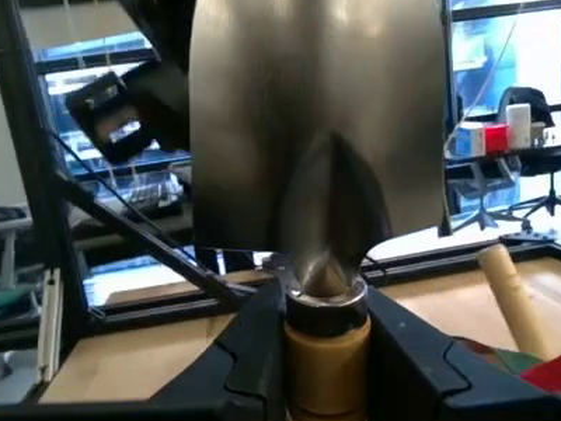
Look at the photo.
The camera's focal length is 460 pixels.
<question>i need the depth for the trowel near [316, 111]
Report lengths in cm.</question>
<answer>about 8.1 cm</answer>
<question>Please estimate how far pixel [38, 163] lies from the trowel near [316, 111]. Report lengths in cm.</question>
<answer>about 60.9 cm</answer>
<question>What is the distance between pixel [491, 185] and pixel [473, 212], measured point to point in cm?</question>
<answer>about 39.9 cm</answer>
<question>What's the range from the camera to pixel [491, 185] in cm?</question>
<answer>about 309.8 cm</answer>
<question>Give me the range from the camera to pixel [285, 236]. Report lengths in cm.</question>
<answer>about 8.5 cm</answer>
